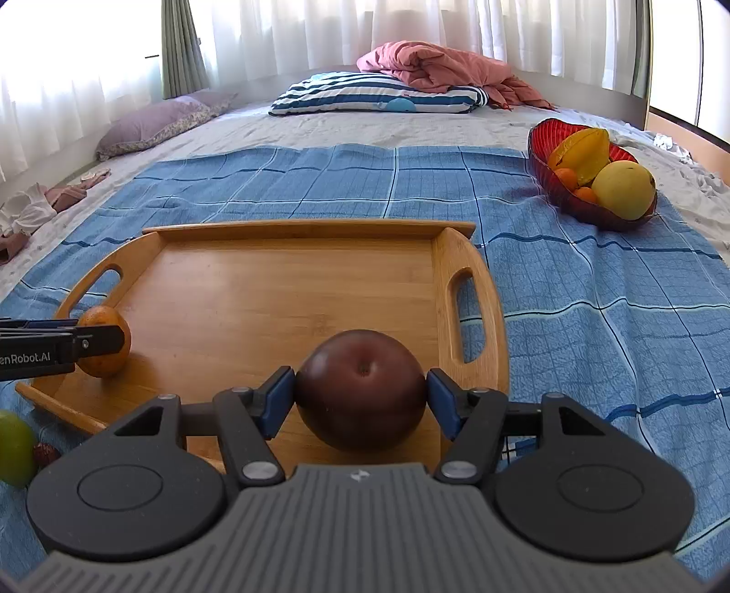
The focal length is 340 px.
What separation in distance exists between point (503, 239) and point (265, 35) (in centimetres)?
164.3

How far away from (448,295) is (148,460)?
222 mm

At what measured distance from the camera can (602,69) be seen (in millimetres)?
1053

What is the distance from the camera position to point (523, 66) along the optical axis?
116.2cm

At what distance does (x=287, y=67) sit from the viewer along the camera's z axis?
4.458 ft

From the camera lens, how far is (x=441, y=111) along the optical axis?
2.946 ft

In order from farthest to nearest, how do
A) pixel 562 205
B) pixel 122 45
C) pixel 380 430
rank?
pixel 122 45 → pixel 562 205 → pixel 380 430

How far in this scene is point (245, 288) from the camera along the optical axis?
27.7 cm

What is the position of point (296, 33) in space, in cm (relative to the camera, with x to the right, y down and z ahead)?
(-30.7, -121.0, 124.6)

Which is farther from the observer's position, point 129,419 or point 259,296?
point 259,296

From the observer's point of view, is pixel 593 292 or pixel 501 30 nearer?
pixel 593 292

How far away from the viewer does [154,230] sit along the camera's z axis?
349mm

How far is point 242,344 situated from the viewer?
230 mm

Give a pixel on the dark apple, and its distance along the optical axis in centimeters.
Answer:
(361,388), 11.8 centimeters

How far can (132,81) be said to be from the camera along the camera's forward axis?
1.050 metres

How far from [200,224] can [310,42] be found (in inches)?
56.14

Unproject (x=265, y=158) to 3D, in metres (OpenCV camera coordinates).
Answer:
(-0.167, -0.232, 0.548)

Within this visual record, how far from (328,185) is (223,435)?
41.4cm
